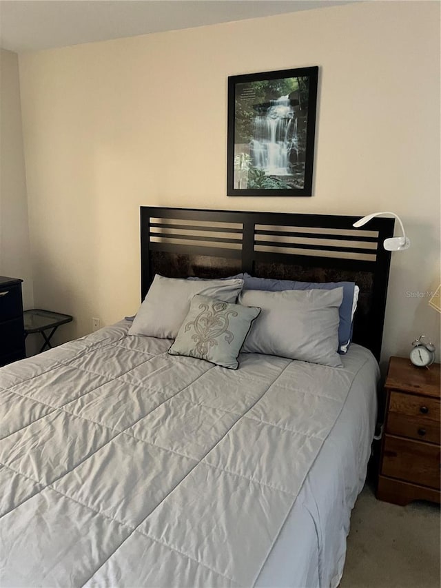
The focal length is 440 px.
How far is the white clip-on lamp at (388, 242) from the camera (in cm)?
213.5
